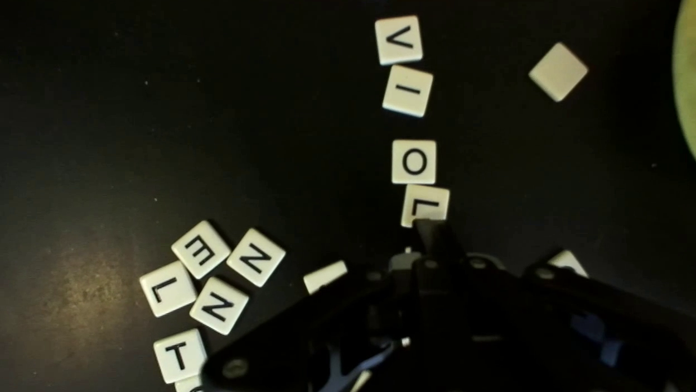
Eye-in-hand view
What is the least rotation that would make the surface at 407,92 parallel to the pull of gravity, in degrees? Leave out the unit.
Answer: 89
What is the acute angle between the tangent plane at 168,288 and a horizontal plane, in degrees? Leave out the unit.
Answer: 1
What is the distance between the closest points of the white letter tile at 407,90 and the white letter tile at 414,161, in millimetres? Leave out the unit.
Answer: 11
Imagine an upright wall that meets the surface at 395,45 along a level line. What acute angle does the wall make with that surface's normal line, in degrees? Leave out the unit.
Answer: 0
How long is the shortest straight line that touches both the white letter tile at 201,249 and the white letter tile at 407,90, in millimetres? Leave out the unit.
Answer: 89
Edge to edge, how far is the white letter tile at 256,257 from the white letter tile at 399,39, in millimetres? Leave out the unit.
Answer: 89
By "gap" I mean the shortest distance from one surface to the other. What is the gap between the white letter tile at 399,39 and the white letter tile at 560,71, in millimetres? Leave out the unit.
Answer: 47
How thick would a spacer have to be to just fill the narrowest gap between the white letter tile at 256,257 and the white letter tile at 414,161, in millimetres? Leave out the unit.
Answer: 55
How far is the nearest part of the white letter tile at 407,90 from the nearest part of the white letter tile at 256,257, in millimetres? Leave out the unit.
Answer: 74
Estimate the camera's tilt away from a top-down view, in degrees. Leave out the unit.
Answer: 0
